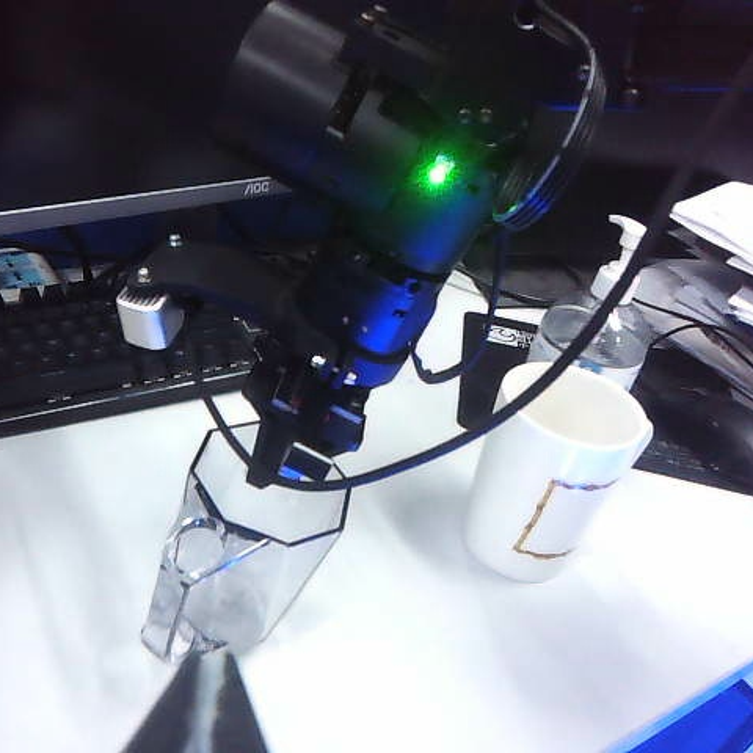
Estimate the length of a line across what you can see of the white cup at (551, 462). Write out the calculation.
Real size ≈ 13.8 cm
Edges: (484, 562), (608, 380)
Size in the image = √((608 - 484)² + (562 - 380)²) = 220 px
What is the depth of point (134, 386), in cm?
53.9
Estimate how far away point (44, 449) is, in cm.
50.7
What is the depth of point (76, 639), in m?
0.39
